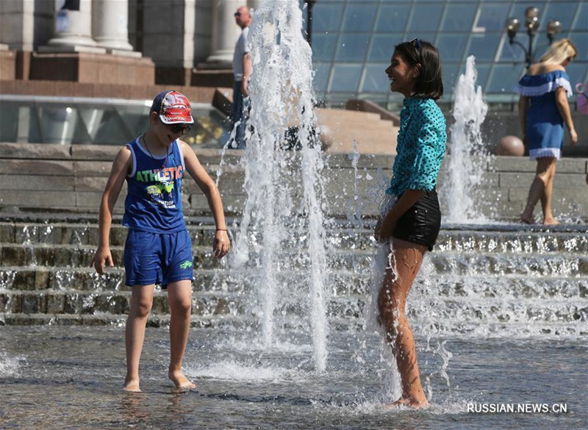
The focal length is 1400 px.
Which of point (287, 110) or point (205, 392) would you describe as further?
point (287, 110)

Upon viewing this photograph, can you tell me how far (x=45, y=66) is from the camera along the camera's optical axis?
24906mm

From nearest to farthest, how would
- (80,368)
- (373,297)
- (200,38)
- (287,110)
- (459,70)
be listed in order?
(373,297)
(80,368)
(287,110)
(200,38)
(459,70)

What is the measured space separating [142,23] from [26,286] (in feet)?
63.6

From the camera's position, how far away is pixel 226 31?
1114 inches

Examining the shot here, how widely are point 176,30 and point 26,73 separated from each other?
14.4ft

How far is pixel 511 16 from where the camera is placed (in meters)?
51.5

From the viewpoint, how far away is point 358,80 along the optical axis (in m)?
50.6

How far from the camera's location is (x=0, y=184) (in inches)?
673

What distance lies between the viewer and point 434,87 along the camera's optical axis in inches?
254

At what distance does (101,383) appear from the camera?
725 centimetres

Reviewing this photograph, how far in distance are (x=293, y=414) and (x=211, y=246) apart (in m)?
5.73

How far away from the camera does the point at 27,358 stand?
8.38 metres

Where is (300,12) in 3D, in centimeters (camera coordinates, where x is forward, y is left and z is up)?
(1140, -5, 164)

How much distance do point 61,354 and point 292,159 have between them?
755 centimetres

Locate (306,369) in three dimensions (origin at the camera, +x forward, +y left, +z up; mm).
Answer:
(8047, -74, -886)

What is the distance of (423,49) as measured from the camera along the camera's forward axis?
641cm

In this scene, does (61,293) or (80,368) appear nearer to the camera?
(80,368)

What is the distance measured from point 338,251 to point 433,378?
4.49 m

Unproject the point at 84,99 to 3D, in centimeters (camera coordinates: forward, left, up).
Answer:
(2338, 349, 192)

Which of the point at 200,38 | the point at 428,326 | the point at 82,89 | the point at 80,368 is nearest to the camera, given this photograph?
the point at 80,368

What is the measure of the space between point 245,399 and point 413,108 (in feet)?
5.39

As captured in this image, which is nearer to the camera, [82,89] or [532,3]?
[82,89]
